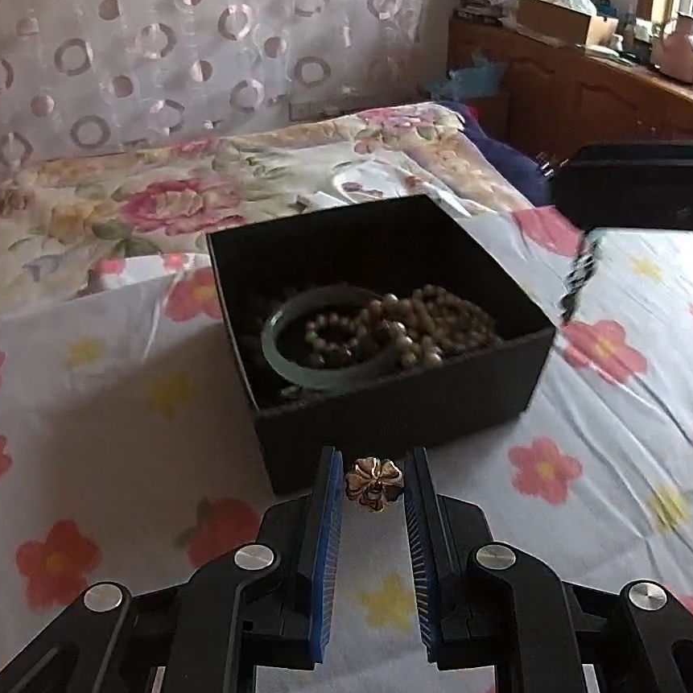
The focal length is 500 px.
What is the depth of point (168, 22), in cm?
145.2
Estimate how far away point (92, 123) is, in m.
1.561
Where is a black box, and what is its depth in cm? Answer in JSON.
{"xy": [399, 247], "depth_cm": 28.6}
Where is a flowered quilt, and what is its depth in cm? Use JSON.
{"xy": [23, 247], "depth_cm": 78.4}
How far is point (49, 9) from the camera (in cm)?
118.8
